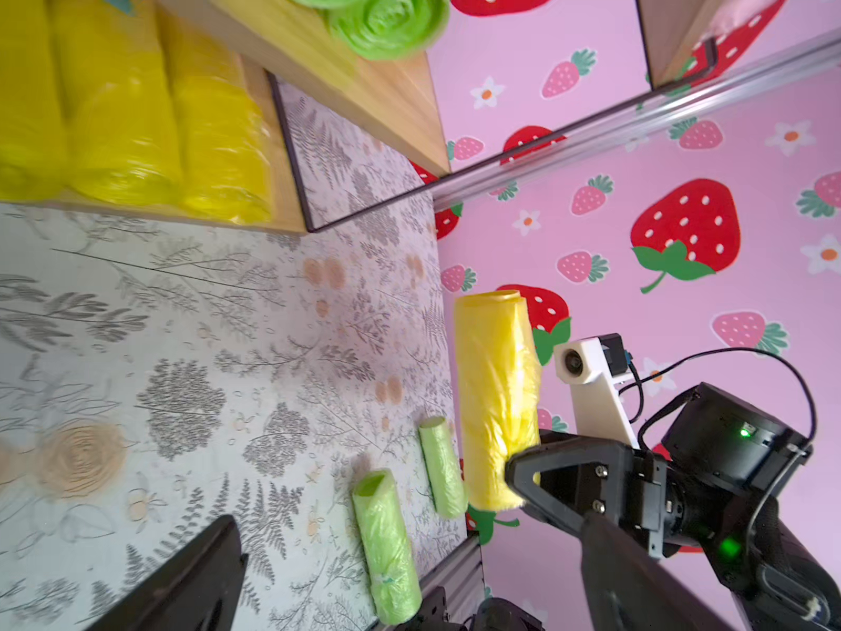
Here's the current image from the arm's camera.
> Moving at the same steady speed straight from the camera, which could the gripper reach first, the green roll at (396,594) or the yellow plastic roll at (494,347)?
the yellow plastic roll
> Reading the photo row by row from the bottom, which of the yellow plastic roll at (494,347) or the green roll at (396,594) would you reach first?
the green roll
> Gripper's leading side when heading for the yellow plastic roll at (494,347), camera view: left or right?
right
